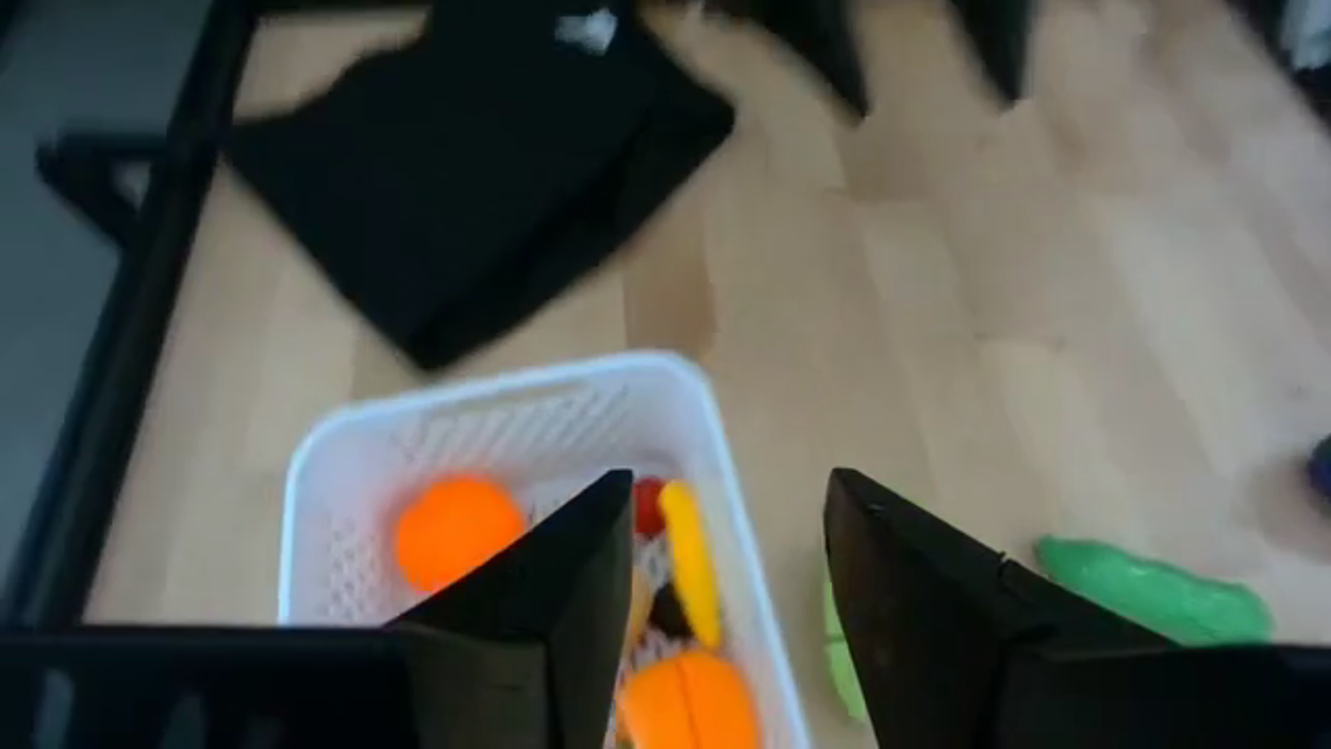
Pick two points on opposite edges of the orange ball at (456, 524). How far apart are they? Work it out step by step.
Physical size ≈ 5.0 cm
Edges: (398, 564), (507, 491)
Size in pixels = √((507 - 398)² + (564 - 491)²) = 131 px
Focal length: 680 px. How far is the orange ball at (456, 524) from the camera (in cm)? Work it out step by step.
Depth = focal length · physical size / size in pixels = 680 · 5.0 / 131 = 26.0 cm
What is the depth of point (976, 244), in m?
0.39
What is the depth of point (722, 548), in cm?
23.9
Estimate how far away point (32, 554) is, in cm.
27.8
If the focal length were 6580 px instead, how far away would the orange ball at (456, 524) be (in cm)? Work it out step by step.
Depth = focal length · physical size / size in pixels = 6580 · 5.0 / 131 = 251.1 cm
